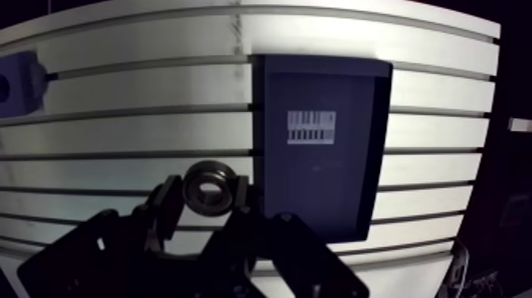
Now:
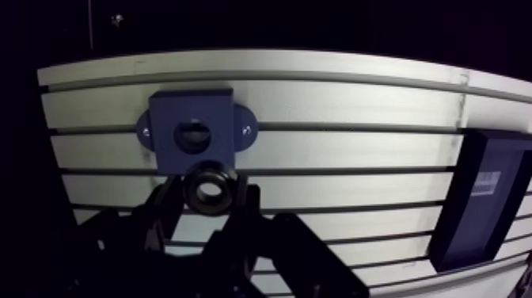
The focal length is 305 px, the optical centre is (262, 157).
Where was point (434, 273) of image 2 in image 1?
hidden
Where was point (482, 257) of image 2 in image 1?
[350, 237]
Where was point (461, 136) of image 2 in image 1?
[248, 65]
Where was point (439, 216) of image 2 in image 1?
[253, 172]
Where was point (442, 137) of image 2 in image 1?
[218, 68]
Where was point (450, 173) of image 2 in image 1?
[249, 113]
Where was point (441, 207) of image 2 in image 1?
[251, 159]
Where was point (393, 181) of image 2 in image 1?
[170, 122]
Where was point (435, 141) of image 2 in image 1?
[211, 73]
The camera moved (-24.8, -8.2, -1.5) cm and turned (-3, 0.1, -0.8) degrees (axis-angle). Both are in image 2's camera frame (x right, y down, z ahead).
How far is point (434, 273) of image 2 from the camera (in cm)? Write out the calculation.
Same point in image 1: hidden, so can't triangulate
Depth ≈ 40.6 cm
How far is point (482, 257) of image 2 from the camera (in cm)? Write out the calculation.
Same point in image 1: (350, 237)
Lens distortion: too large to triangulate
Depth ≈ 37.3 cm
